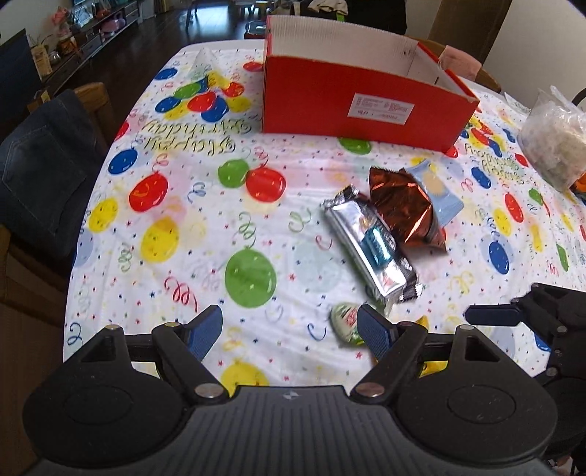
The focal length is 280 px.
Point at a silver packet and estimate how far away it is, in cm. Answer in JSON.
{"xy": [370, 253], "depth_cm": 23.1}
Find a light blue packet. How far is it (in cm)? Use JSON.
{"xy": [440, 190], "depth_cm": 29.2}
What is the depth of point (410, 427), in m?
0.044
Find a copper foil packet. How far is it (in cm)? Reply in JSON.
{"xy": [407, 209], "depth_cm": 23.4}
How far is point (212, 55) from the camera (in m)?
0.414
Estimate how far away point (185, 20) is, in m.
2.571
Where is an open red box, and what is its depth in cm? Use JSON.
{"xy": [366, 99], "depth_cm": 27.8}
